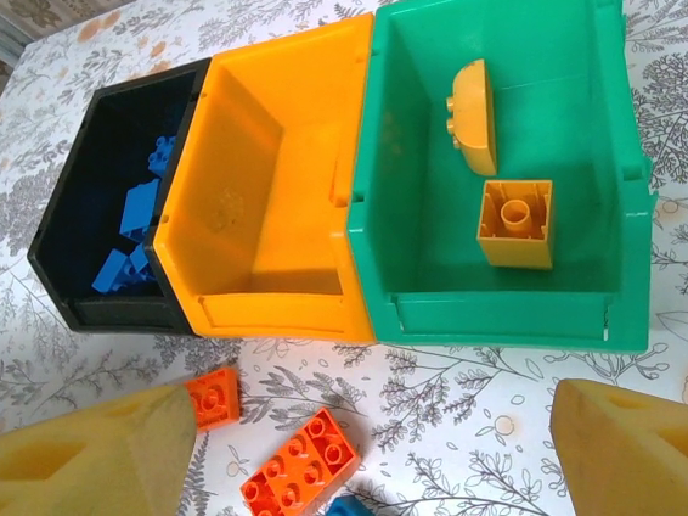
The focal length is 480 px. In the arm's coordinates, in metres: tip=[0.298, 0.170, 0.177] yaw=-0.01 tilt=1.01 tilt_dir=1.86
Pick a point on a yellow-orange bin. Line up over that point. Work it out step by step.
Yellow-orange bin: pixel (251, 242)
Spot straight below the gripper: (517, 448)
Error right in the image ≈ -0.155 m
Error up in the image ≈ 0.133 m
Image right, in the arm's axes = (cos(yaw), sin(yaw)) = (cos(-0.01), sin(-0.01)) = (1.000, -0.010)
Image up, in the arm's axes = (-sin(yaw), cos(yaw)) = (0.010, 1.000)
Move = error right * image right + error up * image up = -0.155 * (1.000, -0.010) + 0.133 * (0.010, 1.000) = (-0.154, 0.135) m
New position = tip + move = (0.298, 0.170) + (-0.154, 0.135) = (0.144, 0.305) m
Distance to move = sqrt((-0.154)^2 + 0.135^2) = 0.205 m
Already lined up (within 0.02 m)? 0.205 >= 0.02, so no
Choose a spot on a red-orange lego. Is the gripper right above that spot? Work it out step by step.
Red-orange lego: pixel (213, 391)
Spot straight below the gripper: (517, 448)
Error right in the image ≈ -0.174 m
Error up in the image ≈ 0.037 m
Image right, in the arm's axes = (cos(yaw), sin(yaw)) = (cos(-0.01), sin(-0.01)) = (1.000, -0.010)
Image up, in the arm's axes = (-sin(yaw), cos(yaw)) = (0.010, 1.000)
Move = error right * image right + error up * image up = -0.174 * (1.000, -0.010) + 0.037 * (0.010, 1.000) = (-0.174, 0.039) m
New position = tip + move = (0.298, 0.170) + (-0.174, 0.039) = (0.124, 0.209) m
Distance to move = sqrt((-0.174)^2 + 0.039^2) = 0.178 m
Lined up (within 0.02 m)? 0.178 >= 0.02, so no
